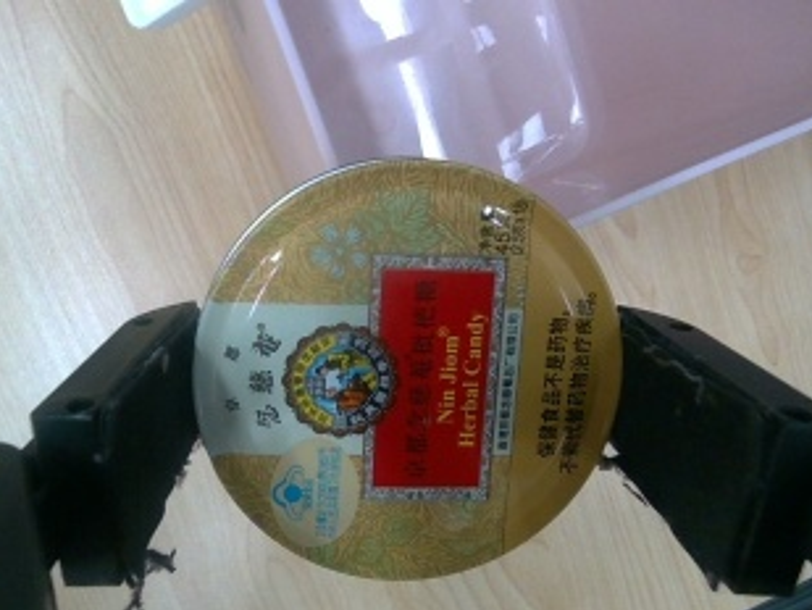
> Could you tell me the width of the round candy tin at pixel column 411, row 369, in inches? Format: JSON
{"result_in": 2.5}
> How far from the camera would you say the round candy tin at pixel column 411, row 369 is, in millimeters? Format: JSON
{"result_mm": 82}
